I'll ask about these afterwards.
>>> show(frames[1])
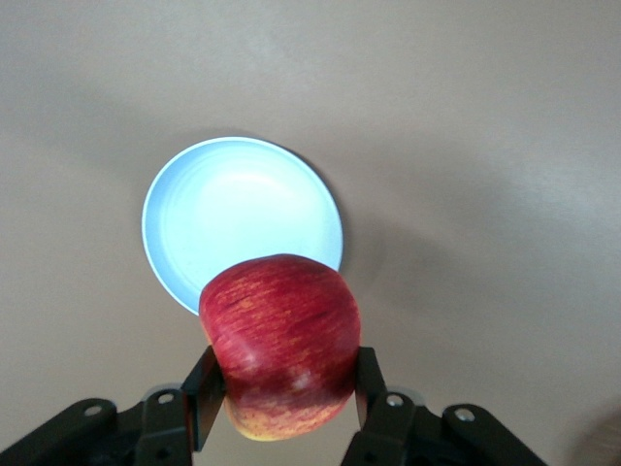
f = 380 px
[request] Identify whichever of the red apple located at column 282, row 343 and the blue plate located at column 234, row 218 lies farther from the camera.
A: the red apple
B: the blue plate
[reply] B: the blue plate
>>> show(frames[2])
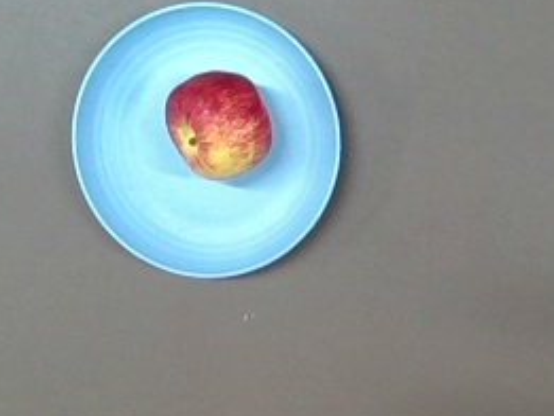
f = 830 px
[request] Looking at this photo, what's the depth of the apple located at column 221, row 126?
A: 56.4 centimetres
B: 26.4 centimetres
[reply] A: 56.4 centimetres
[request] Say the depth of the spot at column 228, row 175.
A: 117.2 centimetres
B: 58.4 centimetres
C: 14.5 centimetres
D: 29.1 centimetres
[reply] B: 58.4 centimetres
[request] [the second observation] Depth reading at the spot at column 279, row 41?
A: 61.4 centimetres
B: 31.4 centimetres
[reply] A: 61.4 centimetres
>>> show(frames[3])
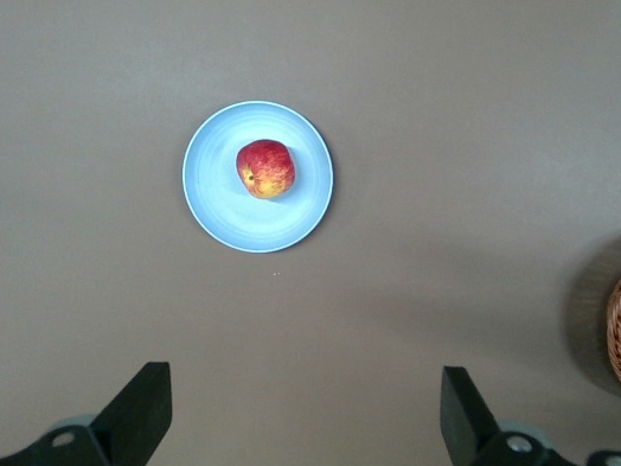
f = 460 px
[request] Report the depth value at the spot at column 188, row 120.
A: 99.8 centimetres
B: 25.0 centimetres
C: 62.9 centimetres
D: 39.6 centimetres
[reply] C: 62.9 centimetres
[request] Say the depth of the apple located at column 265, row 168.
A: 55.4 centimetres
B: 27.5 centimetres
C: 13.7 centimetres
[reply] A: 55.4 centimetres
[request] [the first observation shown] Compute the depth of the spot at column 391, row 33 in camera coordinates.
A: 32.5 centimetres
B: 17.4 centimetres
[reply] A: 32.5 centimetres
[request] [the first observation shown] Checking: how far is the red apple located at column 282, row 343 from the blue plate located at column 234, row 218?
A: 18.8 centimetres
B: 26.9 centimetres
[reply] B: 26.9 centimetres
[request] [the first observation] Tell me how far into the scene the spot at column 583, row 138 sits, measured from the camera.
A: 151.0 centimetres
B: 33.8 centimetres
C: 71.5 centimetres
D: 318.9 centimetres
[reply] B: 33.8 centimetres
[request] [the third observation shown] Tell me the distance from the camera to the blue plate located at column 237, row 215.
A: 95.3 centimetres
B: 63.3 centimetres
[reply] B: 63.3 centimetres
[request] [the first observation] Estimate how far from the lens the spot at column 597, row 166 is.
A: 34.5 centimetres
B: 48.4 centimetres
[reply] A: 34.5 centimetres
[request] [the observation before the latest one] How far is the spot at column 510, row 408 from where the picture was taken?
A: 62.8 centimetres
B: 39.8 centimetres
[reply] A: 62.8 centimetres
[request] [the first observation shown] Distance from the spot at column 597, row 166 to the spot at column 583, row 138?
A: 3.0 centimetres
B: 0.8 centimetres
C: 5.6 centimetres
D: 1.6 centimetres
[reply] A: 3.0 centimetres
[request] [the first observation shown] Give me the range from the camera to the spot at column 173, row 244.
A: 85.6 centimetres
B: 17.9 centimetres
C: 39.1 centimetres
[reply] C: 39.1 centimetres
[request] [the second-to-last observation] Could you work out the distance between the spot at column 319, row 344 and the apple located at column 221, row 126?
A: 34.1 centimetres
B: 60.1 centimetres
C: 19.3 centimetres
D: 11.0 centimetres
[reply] C: 19.3 centimetres
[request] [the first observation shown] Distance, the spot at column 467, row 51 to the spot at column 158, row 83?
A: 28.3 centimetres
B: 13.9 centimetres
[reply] A: 28.3 centimetres
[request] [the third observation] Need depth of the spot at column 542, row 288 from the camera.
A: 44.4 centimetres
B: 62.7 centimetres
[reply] B: 62.7 centimetres
